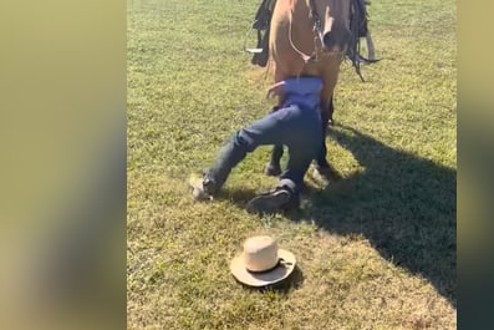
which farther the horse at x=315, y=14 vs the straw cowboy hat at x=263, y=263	The horse
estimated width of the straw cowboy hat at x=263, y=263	34.7 cm
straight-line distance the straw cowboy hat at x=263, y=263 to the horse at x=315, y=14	154.9 cm
